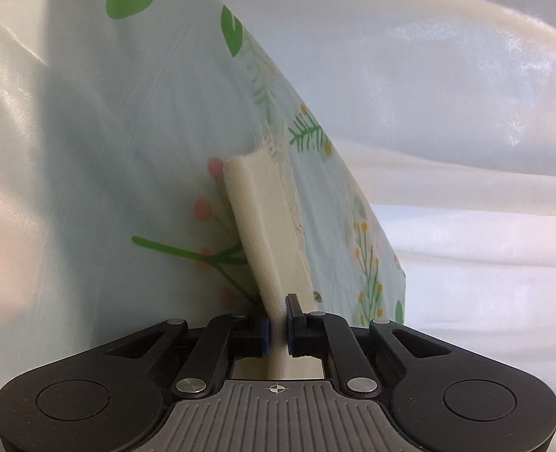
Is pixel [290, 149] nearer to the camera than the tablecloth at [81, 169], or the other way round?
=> The tablecloth at [81, 169] is nearer.
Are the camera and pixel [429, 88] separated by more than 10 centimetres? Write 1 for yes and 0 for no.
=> 1
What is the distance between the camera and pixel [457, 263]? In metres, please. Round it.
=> It's 0.42 metres away.
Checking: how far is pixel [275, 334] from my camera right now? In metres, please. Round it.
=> It's 0.11 metres away.
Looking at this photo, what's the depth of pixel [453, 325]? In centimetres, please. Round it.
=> That's 42 centimetres.
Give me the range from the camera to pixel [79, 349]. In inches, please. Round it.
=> I'd say 3 inches.
